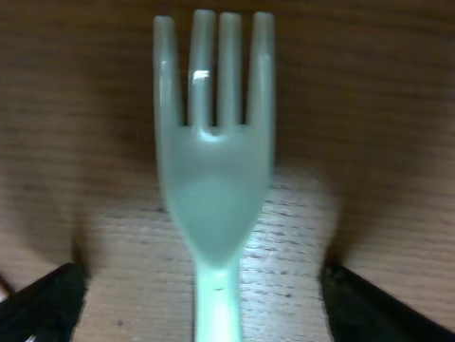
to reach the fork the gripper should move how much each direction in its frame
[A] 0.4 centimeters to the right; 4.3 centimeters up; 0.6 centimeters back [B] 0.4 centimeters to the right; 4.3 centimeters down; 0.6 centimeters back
[A]
